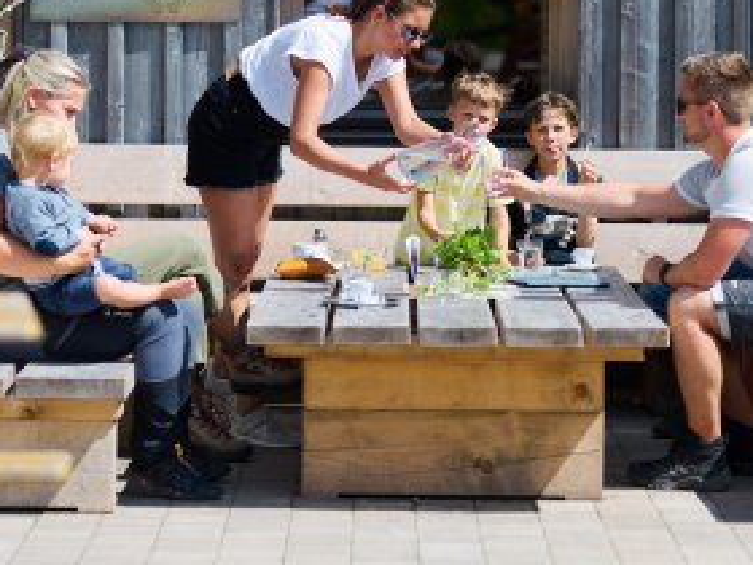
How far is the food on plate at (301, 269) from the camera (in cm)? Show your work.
Edge pixels: (275, 267), (334, 269)
Physical size ≈ 20.5 cm
Size in pixels = sqrt((334 - 275)^2 + (269 - 267)^2) = 59 px
Focal length ≈ 2280 px
Depth = focal length * physical size / size in pixels = 2280 * 20.5 / 59 = 792.2 cm
